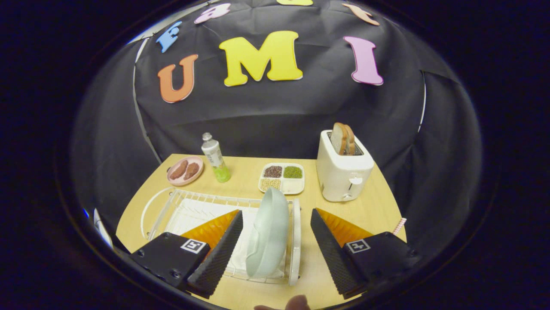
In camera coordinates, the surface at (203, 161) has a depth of 0.655 meters.
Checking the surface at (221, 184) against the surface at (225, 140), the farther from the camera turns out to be the surface at (225, 140).
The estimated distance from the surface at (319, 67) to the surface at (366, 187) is 0.573 meters.
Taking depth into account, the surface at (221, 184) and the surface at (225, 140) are 0.294 meters apart.
